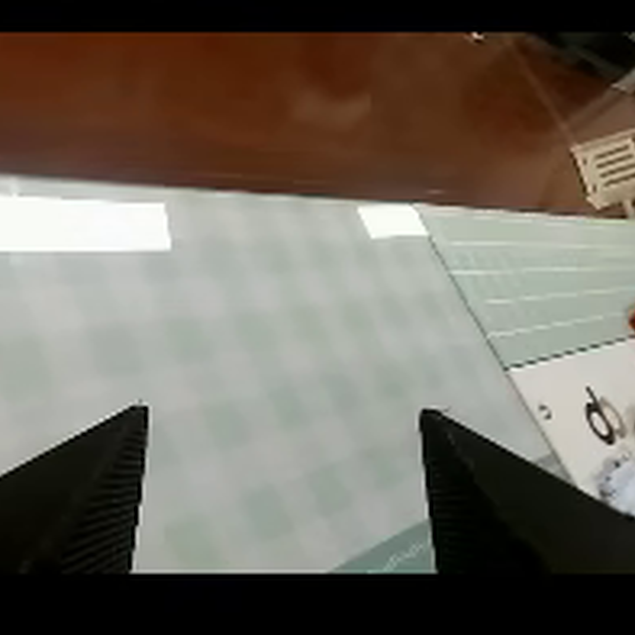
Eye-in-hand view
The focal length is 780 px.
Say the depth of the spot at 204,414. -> ~60.7 cm
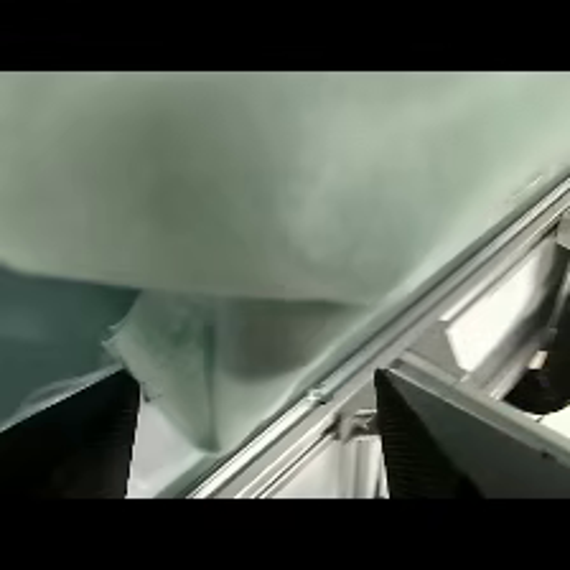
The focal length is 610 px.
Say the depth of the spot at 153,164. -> ~15.2 cm
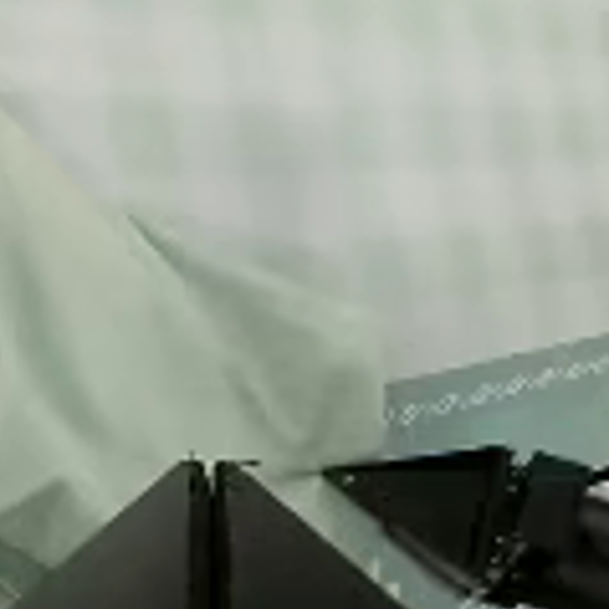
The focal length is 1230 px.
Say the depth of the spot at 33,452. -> ~48.1 cm
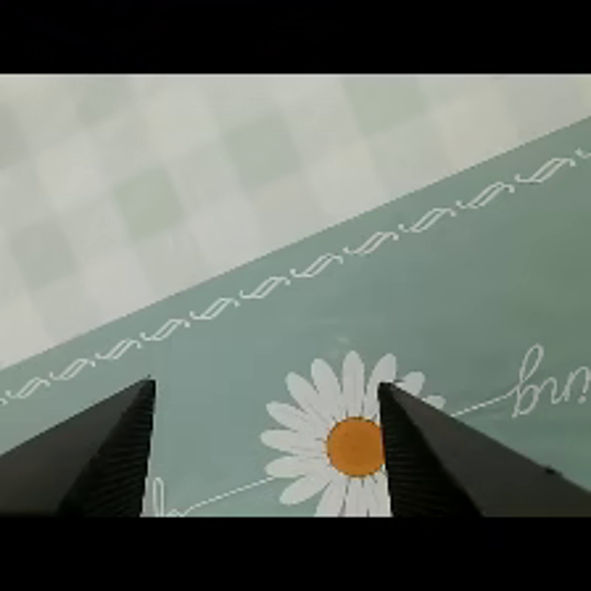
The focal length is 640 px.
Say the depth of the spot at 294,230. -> ~38.2 cm
